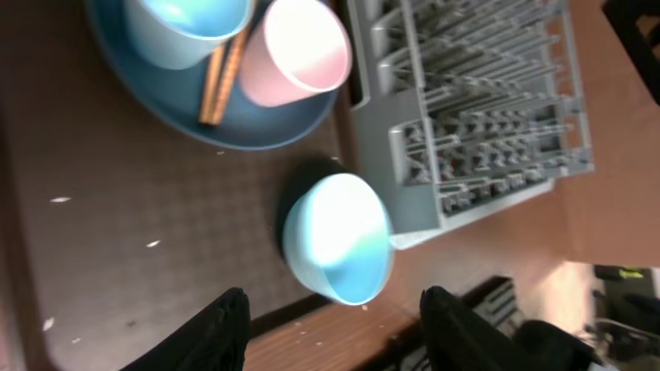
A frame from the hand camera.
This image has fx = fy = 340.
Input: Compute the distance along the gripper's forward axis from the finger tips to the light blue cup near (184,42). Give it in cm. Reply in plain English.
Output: Depth-wise, along the approach, the light blue cup near (184,42) lies in front of the fingers by 16.1 centimetres.
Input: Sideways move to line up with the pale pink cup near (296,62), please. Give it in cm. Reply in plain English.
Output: Measured sideways from the fingers, the position of the pale pink cup near (296,62) is 3.2 centimetres to the left.
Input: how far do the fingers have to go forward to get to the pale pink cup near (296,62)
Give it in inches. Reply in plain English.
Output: The gripper's remaining advance to be level with the pale pink cup near (296,62) is 9.7 inches.
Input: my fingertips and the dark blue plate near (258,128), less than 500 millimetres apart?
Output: yes
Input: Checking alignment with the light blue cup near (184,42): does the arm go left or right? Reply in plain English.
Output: To line up with the light blue cup near (184,42), the gripper must shift left.
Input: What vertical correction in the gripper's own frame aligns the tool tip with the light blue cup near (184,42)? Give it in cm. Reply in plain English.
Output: The TCP, moving up or down in the gripper frame to center on the light blue cup near (184,42), needs to go 6.1 centimetres up.
